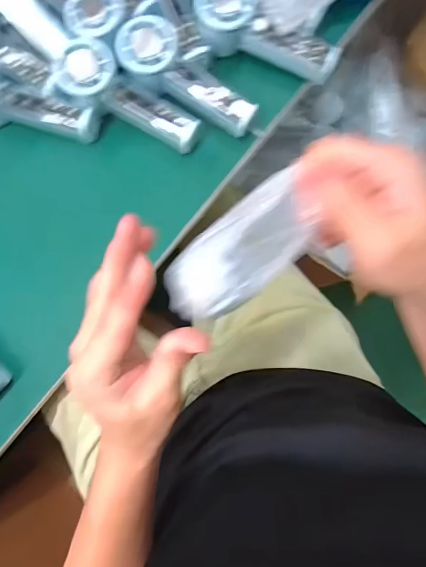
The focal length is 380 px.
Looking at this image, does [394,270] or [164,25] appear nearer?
[394,270]

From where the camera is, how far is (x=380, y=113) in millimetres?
719

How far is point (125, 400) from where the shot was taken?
228 millimetres

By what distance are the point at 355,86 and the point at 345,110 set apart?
4.7 centimetres

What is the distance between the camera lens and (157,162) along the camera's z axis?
18.52 inches

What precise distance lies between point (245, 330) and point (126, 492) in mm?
268

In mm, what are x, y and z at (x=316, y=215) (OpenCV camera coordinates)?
(56, -37, 210)

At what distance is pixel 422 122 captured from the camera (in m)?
0.706

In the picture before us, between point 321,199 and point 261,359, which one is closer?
point 321,199

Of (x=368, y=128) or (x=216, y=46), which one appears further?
(x=368, y=128)

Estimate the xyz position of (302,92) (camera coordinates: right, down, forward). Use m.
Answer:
(0.106, -0.226, 0.454)

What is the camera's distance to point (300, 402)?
0.364m

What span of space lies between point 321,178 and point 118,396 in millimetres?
169

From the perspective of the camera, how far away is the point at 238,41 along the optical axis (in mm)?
417

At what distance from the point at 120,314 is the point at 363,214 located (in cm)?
14.1

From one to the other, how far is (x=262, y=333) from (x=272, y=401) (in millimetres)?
119

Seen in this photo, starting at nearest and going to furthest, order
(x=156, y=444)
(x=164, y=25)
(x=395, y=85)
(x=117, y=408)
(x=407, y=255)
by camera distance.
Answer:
(x=407, y=255)
(x=117, y=408)
(x=156, y=444)
(x=164, y=25)
(x=395, y=85)

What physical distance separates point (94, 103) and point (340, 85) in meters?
0.526

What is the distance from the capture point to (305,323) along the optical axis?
1.588 ft

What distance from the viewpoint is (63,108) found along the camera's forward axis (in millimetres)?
411

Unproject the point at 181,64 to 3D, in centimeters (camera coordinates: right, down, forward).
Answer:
(-3.3, -23.2, 40.7)

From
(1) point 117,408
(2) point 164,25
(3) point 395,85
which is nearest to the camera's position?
(1) point 117,408

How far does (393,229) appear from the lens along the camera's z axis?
202 millimetres
